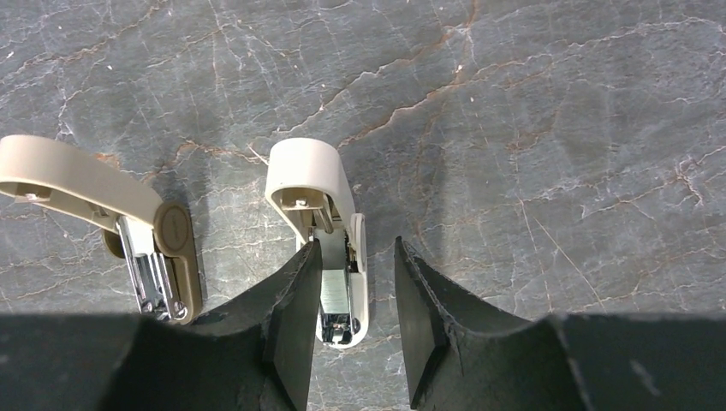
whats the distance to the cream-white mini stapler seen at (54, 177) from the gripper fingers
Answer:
10.3 centimeters
